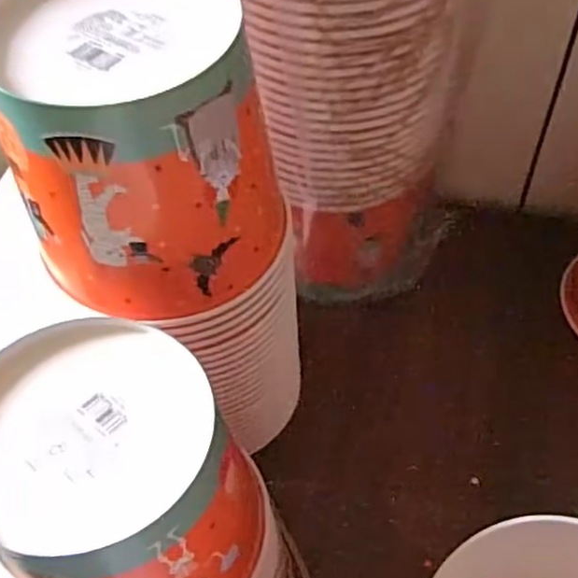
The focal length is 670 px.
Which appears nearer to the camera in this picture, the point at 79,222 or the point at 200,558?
the point at 200,558

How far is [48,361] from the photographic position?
0.35m

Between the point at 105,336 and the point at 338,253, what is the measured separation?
0.29m

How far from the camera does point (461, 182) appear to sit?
2.480 ft

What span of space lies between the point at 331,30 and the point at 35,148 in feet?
0.66

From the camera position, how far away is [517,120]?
721 mm

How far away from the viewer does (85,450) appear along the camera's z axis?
32.1 centimetres

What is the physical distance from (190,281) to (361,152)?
0.613ft

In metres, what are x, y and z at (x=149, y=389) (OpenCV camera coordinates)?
(-0.071, 0.053, 0.339)

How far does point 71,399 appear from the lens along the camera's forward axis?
0.34m

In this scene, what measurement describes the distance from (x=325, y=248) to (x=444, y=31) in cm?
19.7

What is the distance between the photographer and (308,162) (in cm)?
50.7

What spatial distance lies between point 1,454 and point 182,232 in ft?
0.48

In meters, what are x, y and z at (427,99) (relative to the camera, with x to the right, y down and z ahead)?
(0.098, -0.129, 0.503)

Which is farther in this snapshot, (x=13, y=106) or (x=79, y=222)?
(x=79, y=222)

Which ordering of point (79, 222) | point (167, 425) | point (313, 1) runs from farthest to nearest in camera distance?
point (313, 1) → point (79, 222) → point (167, 425)

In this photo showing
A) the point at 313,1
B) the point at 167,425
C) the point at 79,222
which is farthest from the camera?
the point at 313,1

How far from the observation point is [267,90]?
0.48 metres

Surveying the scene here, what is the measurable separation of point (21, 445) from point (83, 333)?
6.8cm

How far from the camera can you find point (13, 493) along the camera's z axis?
0.30 metres

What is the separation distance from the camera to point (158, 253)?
14.66 inches

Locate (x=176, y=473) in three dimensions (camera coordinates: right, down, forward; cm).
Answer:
(-5.3, 8.7, 30.2)
